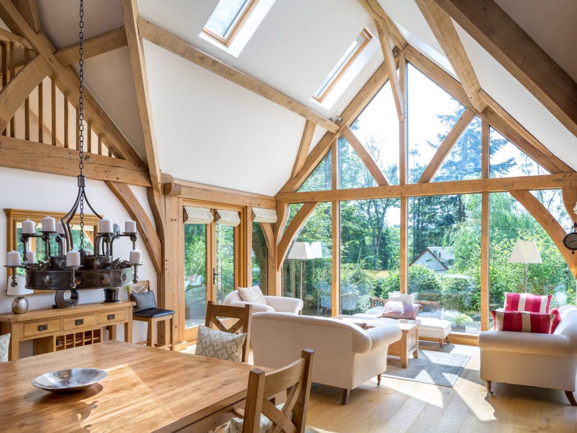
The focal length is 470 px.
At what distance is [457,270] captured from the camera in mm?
7151

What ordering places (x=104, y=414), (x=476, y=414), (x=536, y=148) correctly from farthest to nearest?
(x=536, y=148)
(x=476, y=414)
(x=104, y=414)

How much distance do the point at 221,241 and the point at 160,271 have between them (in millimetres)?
1633

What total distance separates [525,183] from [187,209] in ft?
15.8

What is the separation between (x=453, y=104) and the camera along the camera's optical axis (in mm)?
7319

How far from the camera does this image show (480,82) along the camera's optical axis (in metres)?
5.49

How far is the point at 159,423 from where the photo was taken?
6.29ft

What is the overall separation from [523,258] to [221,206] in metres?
4.46

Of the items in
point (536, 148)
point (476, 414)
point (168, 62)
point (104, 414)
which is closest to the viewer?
point (104, 414)

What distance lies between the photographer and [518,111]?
17.1 feet

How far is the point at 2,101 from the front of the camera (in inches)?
174

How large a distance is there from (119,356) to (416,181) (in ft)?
18.8

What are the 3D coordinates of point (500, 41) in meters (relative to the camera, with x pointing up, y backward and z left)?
(1.14, -3.08, -1.38)

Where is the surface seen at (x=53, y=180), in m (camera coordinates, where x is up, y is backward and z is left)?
(0.39, -5.02, 2.53)

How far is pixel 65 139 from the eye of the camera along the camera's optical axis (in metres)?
5.06

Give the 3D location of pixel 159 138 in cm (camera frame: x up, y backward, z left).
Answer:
(98, -588, 163)

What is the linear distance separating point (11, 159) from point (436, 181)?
5748mm

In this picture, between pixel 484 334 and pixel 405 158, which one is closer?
pixel 484 334

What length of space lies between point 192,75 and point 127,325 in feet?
9.88

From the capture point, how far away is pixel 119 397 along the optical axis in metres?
2.24

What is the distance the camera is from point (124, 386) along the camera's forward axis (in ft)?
7.86

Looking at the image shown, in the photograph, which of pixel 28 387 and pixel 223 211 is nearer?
pixel 28 387
